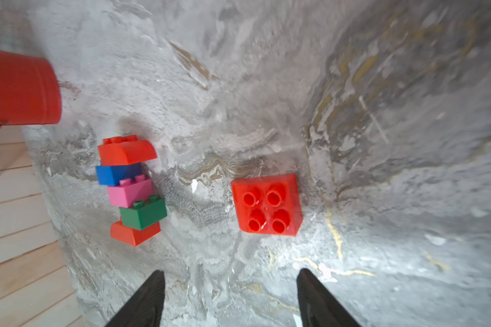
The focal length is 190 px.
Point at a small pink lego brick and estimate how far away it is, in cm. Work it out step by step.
Position in the image: (132, 191)
Edge pixels: (127, 178), (133, 202)
Size in pixels = √((133 − 127)² + (202 − 178)²) = 25 px
Physical size ≈ 2.3 cm
Distance from the camera = focal length × physical size ÷ size in pixels = 190 × 2.3 ÷ 25 = 17.5 cm
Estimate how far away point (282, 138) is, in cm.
12.5
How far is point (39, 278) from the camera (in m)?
0.438
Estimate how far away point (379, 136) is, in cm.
9.8
